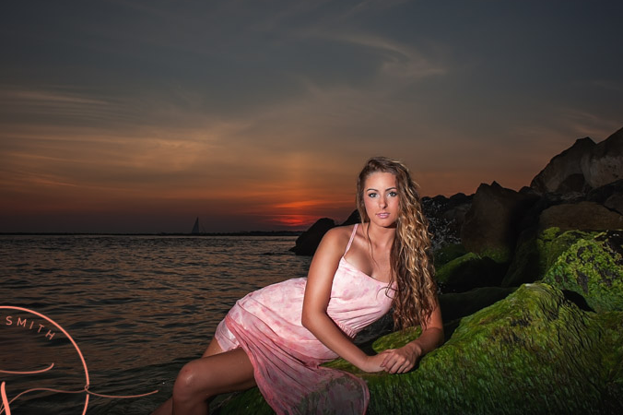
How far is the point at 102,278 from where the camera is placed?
2153cm

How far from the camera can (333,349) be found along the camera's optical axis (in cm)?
444

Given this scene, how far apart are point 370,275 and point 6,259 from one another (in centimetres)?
3342

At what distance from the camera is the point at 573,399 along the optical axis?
167 inches

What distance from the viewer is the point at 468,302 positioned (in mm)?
7320

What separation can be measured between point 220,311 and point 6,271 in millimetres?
14585

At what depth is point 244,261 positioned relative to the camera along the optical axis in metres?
37.1

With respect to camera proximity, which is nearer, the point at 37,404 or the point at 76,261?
the point at 37,404

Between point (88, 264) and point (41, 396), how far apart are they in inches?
971

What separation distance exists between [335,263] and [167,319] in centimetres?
920

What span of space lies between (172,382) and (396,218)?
15.7ft

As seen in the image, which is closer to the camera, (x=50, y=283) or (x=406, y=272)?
(x=406, y=272)

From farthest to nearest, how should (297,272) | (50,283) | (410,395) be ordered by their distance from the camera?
(297,272) → (50,283) → (410,395)

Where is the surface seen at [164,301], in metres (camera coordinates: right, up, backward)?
(-4.24, -2.70, -15.70)

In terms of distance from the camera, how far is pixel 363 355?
14.2 feet

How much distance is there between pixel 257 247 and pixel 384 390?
219 ft

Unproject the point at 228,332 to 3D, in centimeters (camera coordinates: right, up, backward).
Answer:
(-80, -120, -524)

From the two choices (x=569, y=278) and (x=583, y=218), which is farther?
(x=583, y=218)

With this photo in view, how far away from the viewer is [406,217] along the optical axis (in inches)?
186

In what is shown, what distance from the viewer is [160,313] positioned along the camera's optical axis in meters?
13.6

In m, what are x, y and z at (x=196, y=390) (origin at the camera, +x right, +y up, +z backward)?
(-1.03, -1.64, -4.91)

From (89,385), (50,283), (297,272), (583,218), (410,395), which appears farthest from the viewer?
(297,272)

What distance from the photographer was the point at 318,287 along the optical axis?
449 cm
